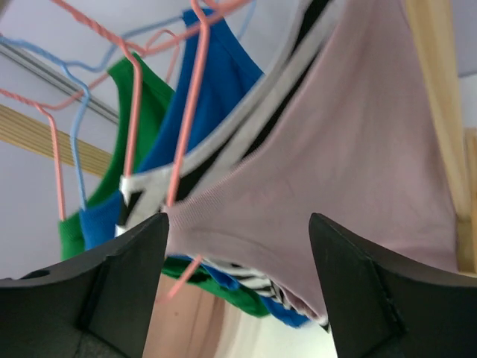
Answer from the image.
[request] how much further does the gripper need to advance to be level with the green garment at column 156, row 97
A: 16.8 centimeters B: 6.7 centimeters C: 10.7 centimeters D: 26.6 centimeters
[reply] D
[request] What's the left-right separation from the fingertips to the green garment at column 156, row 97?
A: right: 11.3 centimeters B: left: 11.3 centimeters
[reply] B
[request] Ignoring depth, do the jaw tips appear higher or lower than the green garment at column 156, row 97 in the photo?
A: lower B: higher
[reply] A
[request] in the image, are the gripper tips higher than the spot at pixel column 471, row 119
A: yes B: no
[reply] B
